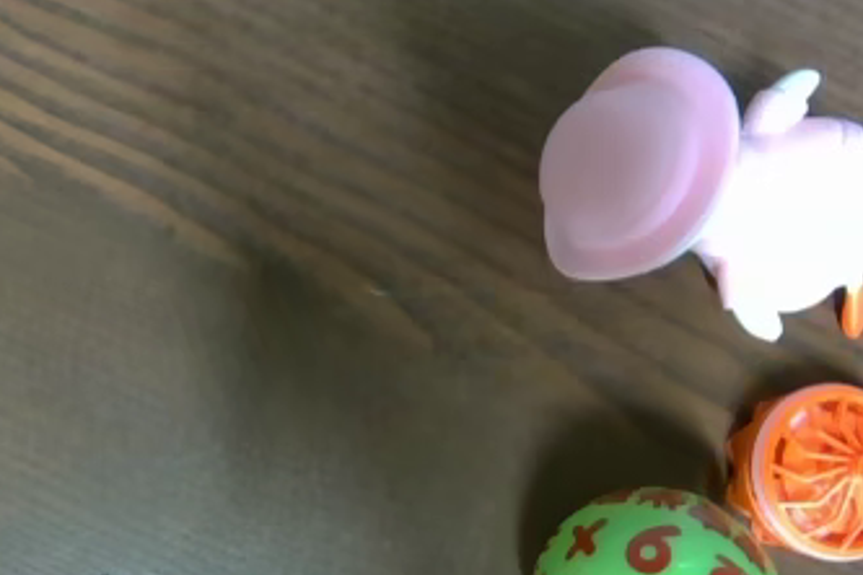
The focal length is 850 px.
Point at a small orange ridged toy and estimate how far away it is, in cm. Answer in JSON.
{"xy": [828, 454], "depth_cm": 24.4}
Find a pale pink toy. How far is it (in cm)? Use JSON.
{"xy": [776, 192], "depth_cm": 23.6}
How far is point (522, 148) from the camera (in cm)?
27.1
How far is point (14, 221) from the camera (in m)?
0.258
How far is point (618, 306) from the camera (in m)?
0.269
